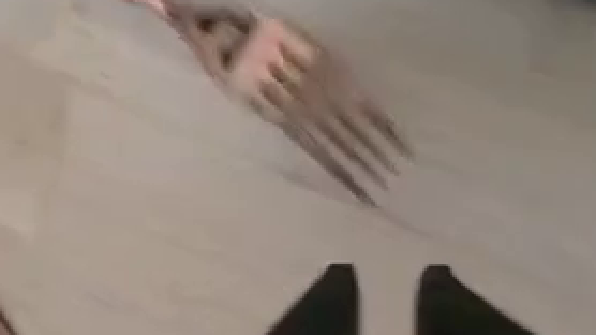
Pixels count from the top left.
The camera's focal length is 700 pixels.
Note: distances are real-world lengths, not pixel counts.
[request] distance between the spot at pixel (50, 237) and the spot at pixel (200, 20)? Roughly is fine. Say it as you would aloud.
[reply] eight centimetres
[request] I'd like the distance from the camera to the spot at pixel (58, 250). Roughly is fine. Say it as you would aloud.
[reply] twenty centimetres
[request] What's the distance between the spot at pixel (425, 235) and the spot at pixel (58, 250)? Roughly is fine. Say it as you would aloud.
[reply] ten centimetres
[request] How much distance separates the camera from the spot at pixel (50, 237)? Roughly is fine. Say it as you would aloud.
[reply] twenty centimetres
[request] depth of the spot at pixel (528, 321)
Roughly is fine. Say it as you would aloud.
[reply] seventeen centimetres
